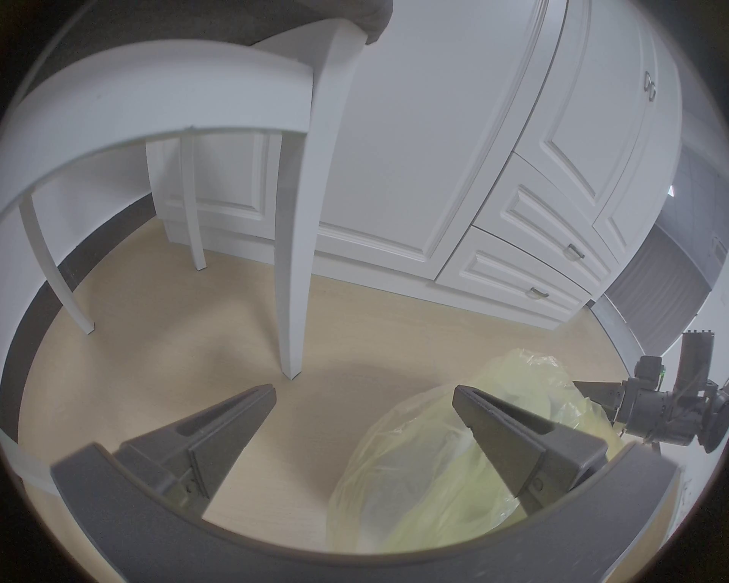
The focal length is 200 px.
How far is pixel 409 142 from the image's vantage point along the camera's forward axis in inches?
11.61

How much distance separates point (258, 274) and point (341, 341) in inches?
10.84

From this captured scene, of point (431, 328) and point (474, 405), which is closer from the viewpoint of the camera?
point (474, 405)

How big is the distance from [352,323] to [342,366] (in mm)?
112

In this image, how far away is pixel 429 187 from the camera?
35.1cm

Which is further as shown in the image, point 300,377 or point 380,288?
point 380,288

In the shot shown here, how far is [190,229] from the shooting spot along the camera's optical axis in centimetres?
33.3

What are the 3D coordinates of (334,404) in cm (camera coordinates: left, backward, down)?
(5.1, -30.7, 19.3)

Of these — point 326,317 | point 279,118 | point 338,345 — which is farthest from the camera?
point 326,317

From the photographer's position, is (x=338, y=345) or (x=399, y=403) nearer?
(x=399, y=403)

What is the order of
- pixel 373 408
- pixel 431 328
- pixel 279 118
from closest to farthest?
pixel 279 118 < pixel 373 408 < pixel 431 328

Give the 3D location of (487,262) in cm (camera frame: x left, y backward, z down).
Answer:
(-32.8, -47.1, -7.9)

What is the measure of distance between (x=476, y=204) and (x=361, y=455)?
52.2 cm

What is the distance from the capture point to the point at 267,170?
12.90 inches

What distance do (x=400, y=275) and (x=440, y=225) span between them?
0.552 feet

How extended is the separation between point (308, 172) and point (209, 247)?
0.540m

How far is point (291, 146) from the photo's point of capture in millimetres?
98

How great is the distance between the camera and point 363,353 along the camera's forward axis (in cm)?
40.1

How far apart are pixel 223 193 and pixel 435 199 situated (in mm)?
459

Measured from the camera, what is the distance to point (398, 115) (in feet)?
0.862

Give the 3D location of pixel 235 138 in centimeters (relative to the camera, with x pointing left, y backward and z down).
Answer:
(24.7, -27.5, -29.5)

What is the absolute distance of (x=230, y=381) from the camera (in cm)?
27.6

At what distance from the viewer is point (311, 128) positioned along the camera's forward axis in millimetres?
88
